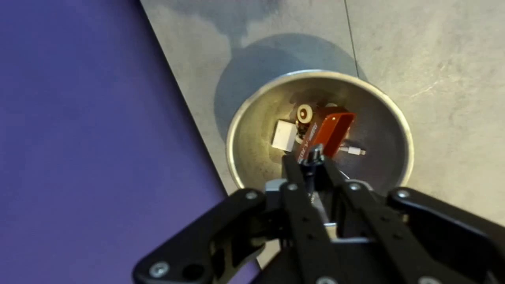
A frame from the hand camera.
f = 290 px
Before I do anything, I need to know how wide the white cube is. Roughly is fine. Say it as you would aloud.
twenty-eight millimetres

